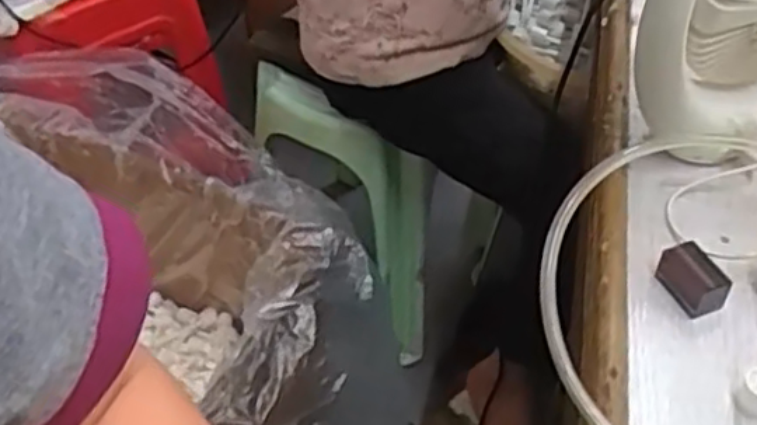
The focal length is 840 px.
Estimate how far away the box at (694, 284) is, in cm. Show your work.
Edge pixels: (666, 248), (718, 309)
True size ≈ 4.8 cm
Size in the image = √((718 - 666)² + (309 - 248)²) = 80 px
Depth = focal length × true size / size in the image = 840 × 4.8 / 80 = 50.4 cm
